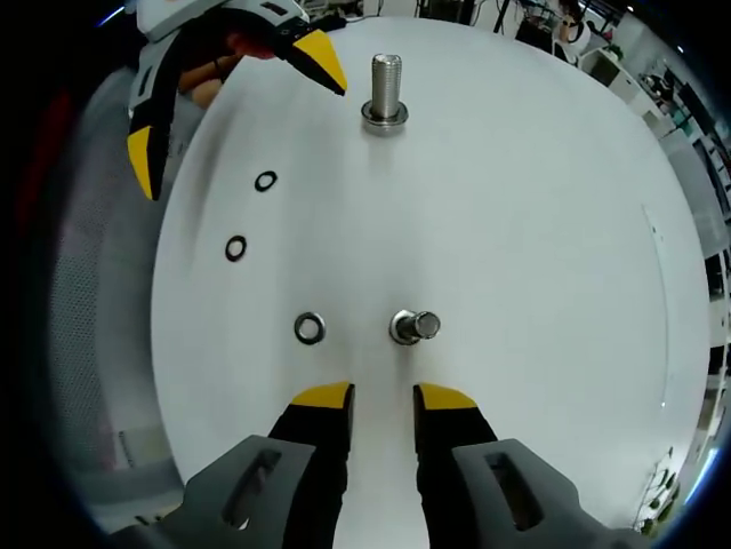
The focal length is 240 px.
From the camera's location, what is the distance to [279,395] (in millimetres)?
128

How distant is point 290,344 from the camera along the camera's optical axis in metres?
0.14

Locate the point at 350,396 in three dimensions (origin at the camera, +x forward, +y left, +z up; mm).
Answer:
(92, 10, -48)

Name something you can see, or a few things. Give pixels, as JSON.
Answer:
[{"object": "bolt", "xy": [414, 326]}]

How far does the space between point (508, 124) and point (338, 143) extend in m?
0.17

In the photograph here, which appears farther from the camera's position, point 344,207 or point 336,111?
point 336,111

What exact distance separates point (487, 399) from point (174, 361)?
0.22 metres

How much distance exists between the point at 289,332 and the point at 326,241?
6.0 cm

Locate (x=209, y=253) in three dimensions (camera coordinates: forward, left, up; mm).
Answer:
(148, 121, 20)

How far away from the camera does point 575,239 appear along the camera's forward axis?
0.15m

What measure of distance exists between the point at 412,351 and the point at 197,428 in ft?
0.56

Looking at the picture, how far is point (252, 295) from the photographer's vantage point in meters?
0.14

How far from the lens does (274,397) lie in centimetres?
12.8

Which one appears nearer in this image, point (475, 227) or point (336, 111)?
point (475, 227)

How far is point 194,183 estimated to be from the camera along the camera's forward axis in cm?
16.4

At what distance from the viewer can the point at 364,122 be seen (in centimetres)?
17.1

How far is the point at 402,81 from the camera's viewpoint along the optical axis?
0.19 meters

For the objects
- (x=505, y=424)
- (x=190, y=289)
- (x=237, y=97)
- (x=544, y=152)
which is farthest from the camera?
(x=237, y=97)
